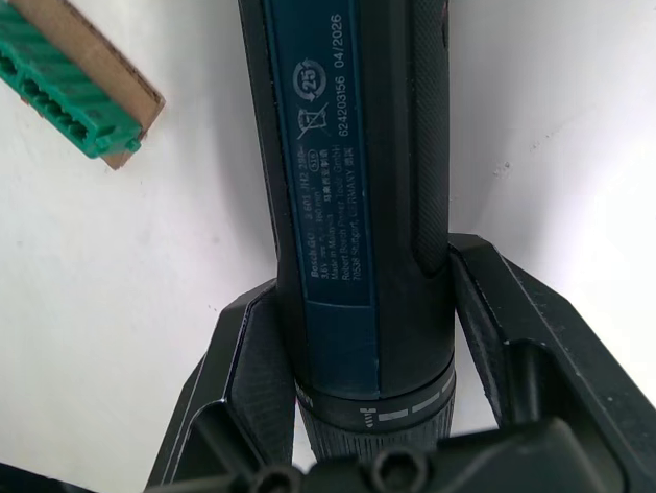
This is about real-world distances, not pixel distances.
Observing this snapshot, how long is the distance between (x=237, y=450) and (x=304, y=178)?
45mm

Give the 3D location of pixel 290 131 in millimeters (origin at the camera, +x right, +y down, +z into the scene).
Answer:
(-6, -19, 66)

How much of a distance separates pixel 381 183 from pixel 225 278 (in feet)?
0.24

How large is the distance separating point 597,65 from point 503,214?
35mm

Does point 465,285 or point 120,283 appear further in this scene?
point 120,283

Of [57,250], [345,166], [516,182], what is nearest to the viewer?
[345,166]

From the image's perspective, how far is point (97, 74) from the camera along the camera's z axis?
0.332 ft

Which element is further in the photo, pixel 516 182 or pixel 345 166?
pixel 516 182

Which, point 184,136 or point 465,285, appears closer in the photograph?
point 465,285

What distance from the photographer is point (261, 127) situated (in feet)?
0.23

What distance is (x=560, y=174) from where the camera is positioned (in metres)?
0.09

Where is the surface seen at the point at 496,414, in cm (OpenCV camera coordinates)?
(2.9, 2.9, 6.9)

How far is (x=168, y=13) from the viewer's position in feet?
0.31

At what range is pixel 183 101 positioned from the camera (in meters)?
0.10

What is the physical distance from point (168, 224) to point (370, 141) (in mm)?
78

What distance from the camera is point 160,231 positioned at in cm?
12.2

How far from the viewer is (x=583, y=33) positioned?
0.254 feet

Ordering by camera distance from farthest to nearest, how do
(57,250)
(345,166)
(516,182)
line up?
(57,250) → (516,182) → (345,166)

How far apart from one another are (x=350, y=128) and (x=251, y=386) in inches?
1.78

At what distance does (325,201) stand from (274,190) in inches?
0.41

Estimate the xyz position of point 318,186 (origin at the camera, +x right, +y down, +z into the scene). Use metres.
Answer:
(-0.002, -0.010, 0.068)

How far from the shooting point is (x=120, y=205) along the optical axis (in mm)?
121

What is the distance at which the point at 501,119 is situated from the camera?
8.7cm
